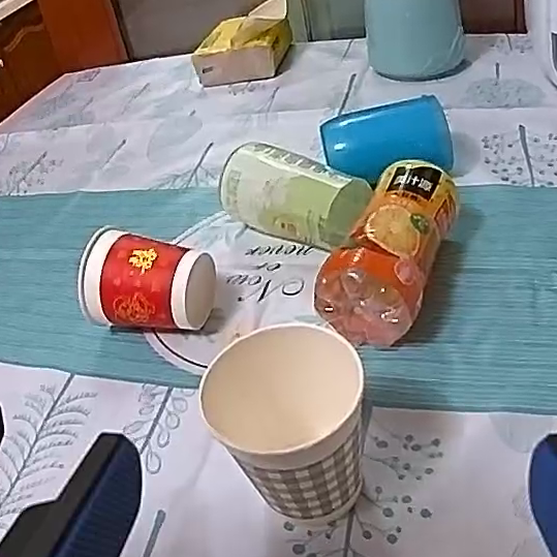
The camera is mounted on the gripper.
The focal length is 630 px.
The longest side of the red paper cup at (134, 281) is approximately 9.3cm.
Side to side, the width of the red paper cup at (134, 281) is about 6.0cm.
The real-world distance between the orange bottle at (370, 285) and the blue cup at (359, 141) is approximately 17.9cm.
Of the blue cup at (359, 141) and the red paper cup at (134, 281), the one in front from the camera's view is the red paper cup.
